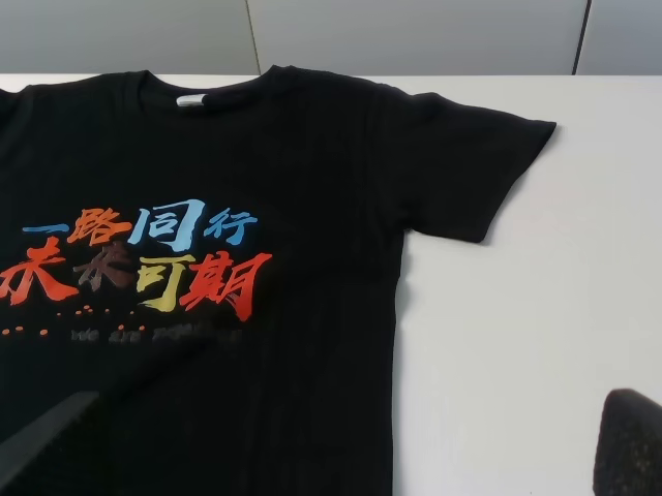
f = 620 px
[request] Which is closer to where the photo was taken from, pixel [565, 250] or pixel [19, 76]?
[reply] Pixel [565, 250].
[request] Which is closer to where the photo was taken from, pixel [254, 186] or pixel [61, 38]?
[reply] Pixel [254, 186].
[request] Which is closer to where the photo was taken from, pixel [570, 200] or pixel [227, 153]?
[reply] Pixel [570, 200].
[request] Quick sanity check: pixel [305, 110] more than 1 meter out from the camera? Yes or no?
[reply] No.
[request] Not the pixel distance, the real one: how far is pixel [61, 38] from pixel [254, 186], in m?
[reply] 0.478 meters.
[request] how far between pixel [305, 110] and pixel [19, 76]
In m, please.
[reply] 0.362 meters.
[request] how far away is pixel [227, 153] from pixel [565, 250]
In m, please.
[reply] 0.307 meters.
